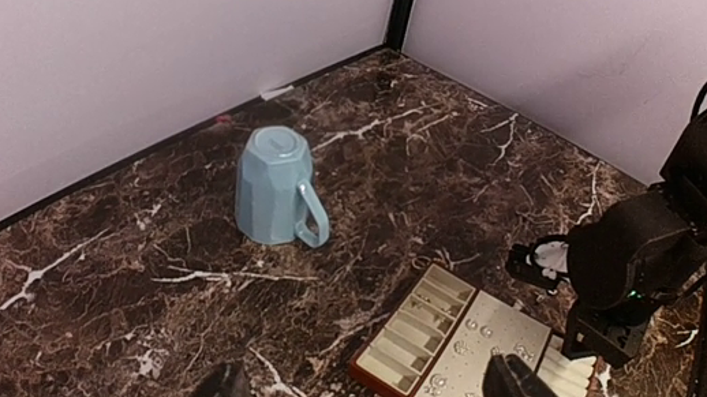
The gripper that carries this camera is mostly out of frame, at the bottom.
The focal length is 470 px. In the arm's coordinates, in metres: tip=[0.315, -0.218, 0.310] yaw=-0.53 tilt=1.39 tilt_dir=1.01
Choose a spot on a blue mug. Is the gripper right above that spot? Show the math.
Blue mug: at (277, 197)
Going straight down, the gripper lands: below the picture
Error right in the picture ~ -0.049 m
Error up in the picture ~ 0.291 m
Picture right, in the arm's axes = (cos(yaw), sin(yaw)) = (cos(-0.53), sin(-0.53)) = (0.863, -0.506)
Picture up, in the arm's axes = (-sin(yaw), cos(yaw)) = (0.506, 0.863)
Move = error right * picture right + error up * picture up = -0.049 * (0.863, -0.506) + 0.291 * (0.506, 0.863) = (0.105, 0.276) m
Goal = tip + move = (0.315, -0.218) + (0.105, 0.276) = (0.420, 0.058) m
Length of the move = sqrt(0.105**2 + 0.276**2) = 0.295 m
Lined up (within 0.02 m)? 0.295 >= 0.02, so no
